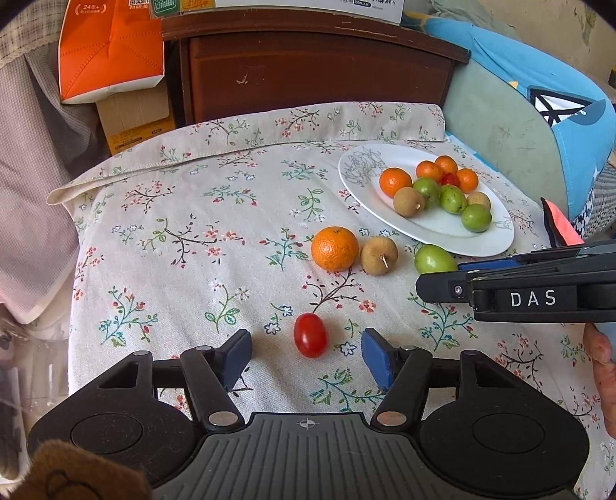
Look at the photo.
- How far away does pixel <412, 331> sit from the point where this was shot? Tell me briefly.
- Somewhere near 17.9 cm.
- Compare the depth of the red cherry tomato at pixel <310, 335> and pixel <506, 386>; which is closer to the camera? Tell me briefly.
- Pixel <506, 386> is closest.
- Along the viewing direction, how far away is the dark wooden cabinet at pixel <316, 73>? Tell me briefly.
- The depth is 32.5 cm.
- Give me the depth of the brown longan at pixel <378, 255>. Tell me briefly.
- Its depth is about 19.4 cm.
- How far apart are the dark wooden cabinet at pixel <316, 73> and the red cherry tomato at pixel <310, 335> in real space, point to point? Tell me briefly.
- Roughly 34.3 cm.
